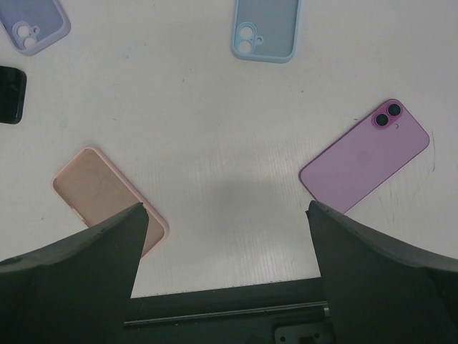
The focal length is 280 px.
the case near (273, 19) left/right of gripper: right
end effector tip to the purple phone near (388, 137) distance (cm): 26.1
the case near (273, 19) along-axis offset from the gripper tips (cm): 27.5
